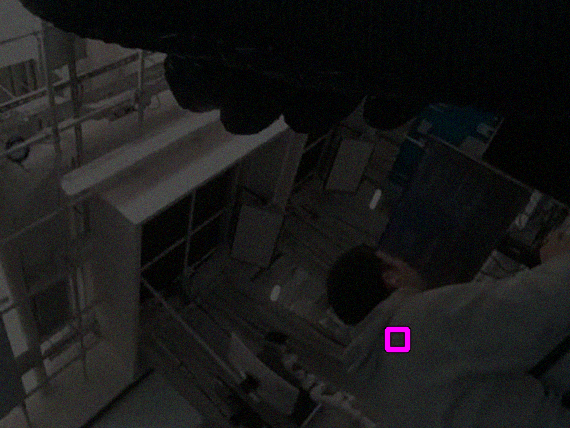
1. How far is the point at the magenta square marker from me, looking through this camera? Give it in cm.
105.1
